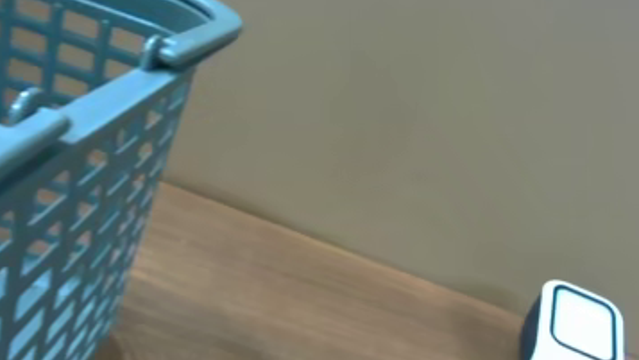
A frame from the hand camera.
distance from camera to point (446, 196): 0.68 m
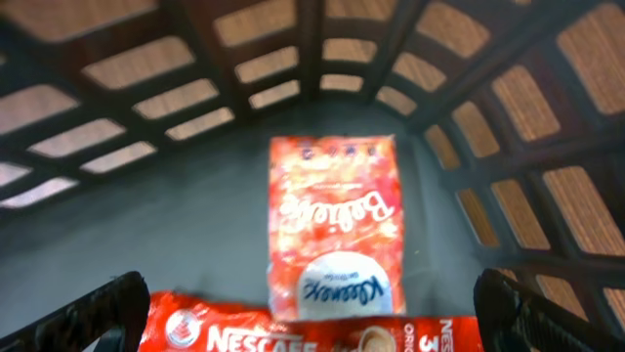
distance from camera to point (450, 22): 0.09 m
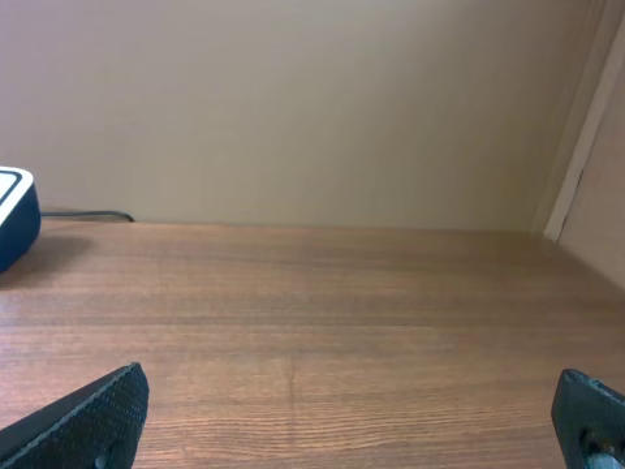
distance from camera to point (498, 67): 0.58 m
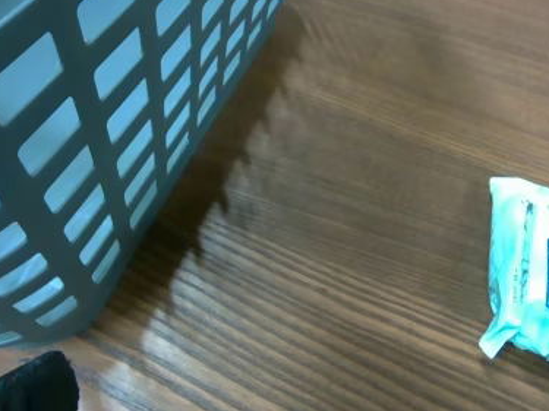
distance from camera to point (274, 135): 0.34 m
